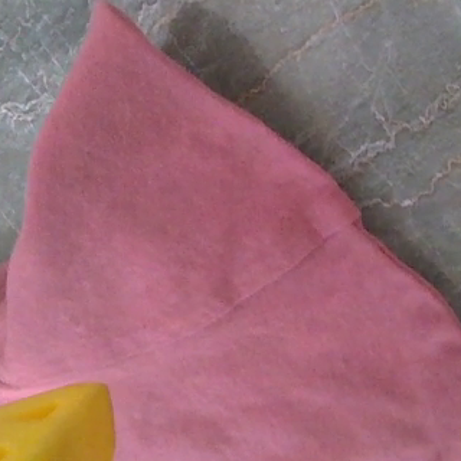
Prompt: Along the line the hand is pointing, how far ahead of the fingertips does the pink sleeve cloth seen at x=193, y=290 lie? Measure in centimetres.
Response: 5.7 cm ahead.

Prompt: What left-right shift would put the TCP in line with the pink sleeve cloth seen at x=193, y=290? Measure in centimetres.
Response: It comes to 2.5 cm to the left.

